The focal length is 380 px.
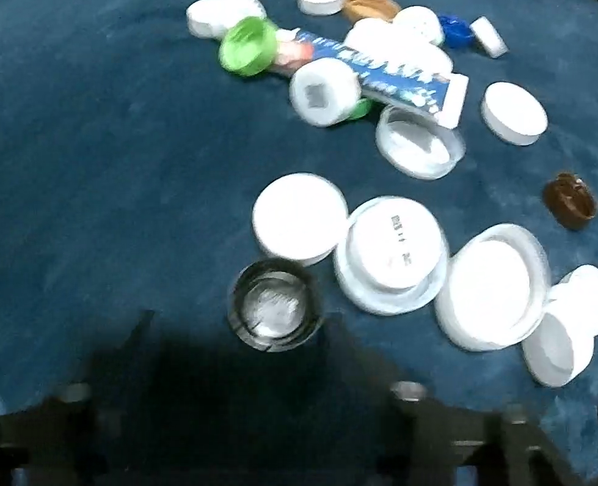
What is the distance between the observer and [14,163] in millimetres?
133

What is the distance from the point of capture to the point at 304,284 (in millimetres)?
121

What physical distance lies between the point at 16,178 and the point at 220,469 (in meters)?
0.144

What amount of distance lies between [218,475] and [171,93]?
0.531 feet

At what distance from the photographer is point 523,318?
0.399ft

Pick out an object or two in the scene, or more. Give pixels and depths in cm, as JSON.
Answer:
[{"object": "dark blue blanket", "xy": [52, 160], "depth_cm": 13.6}, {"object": "green cap", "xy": [248, 44], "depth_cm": 16.3}, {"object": "black cap", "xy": [276, 307], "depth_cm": 12.2}, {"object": "blue-white tube", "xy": [377, 69], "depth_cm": 15.6}]

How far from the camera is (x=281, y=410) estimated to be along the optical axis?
0.362 feet

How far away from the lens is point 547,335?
0.116 meters

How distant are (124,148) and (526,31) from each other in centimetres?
35.3

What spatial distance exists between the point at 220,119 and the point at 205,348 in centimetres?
9.9

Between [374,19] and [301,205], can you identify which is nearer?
[301,205]

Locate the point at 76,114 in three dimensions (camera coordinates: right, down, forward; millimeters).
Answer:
(-105, -62, 150)

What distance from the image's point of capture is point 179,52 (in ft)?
0.582

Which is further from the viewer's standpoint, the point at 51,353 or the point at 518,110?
the point at 518,110

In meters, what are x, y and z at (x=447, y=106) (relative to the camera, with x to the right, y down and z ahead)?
(0.067, -0.058, 0.148)

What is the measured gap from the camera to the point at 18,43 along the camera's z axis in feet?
0.563

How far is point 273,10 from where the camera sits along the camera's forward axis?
211 millimetres

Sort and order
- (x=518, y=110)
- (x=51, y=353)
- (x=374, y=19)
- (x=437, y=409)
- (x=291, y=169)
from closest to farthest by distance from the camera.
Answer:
(x=437, y=409) < (x=51, y=353) < (x=291, y=169) < (x=518, y=110) < (x=374, y=19)
